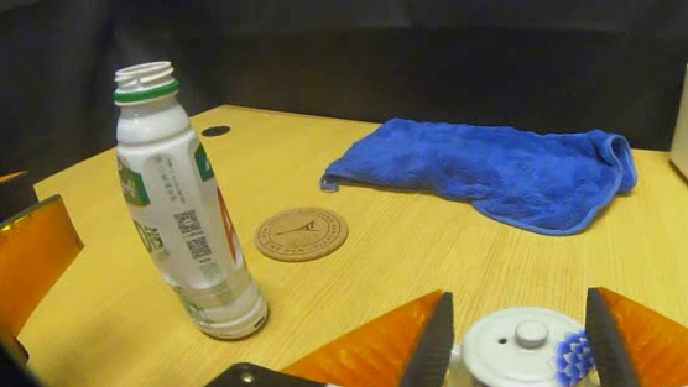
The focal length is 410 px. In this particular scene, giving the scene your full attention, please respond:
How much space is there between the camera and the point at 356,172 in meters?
0.47

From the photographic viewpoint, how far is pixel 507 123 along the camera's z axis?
0.57m

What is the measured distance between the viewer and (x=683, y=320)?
0.19m

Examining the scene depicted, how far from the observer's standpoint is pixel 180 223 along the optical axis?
0.21 metres

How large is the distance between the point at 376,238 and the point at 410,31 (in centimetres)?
39.8

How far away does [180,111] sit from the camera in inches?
8.17

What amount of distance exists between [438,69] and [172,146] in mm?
493

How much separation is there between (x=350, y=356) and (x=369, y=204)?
325 mm

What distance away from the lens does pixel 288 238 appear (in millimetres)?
377

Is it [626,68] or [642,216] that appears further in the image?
[626,68]

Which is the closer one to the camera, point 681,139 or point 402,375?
point 402,375

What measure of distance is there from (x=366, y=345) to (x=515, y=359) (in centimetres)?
6.6

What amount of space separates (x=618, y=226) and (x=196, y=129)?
72.6 cm

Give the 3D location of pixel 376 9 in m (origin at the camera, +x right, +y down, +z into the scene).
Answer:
(0.034, -0.333, 0.583)

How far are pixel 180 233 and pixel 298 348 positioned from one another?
0.366 ft

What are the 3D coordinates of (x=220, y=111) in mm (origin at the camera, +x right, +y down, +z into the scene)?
(-289, -185, 852)

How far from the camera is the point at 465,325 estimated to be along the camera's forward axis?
0.25 meters

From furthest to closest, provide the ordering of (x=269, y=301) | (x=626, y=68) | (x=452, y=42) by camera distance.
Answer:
(x=452, y=42), (x=626, y=68), (x=269, y=301)

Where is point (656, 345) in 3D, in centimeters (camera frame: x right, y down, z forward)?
(8.0, 5.6, 8.0)

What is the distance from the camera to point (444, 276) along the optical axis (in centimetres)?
30.5

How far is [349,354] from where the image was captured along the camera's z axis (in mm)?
113

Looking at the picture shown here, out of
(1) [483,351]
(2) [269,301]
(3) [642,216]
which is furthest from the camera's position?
(3) [642,216]

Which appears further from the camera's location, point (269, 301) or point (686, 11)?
point (686, 11)
